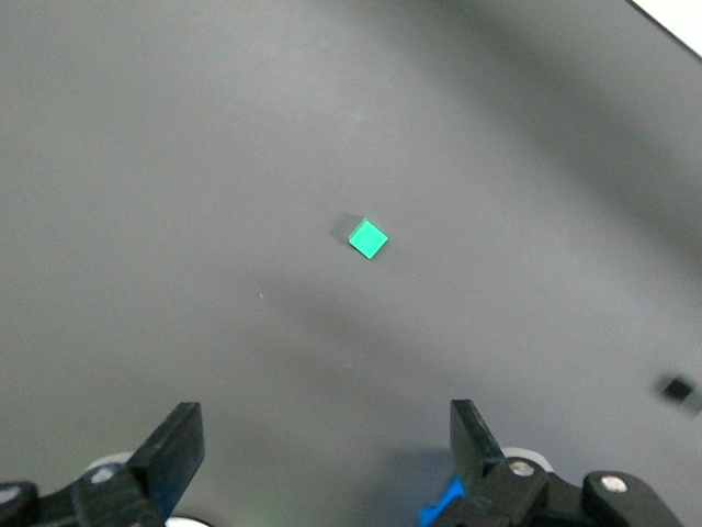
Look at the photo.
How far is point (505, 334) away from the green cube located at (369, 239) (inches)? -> 9.8
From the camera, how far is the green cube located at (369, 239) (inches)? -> 21.3
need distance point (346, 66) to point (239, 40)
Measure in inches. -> 5.2
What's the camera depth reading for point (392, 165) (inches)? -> 21.8
